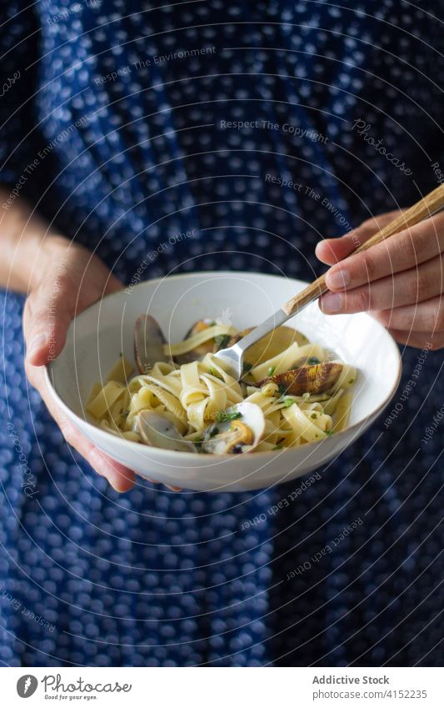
The z-distance from the camera to the white ceramic bowl at (x=242, y=311) is 66 cm.
Measured from the camera, the farther of the clam at (x=305, y=379) and the point at (x=380, y=206) is the point at (x=380, y=206).
Relative to the camera, the point at (x=246, y=439) sits at a depth of 55 cm.
The point at (x=331, y=113) is at a depth of 68 cm.
The segment joining the white ceramic bowl at (x=242, y=311) and the clam at (x=305, y=379) has a length of 8 cm.
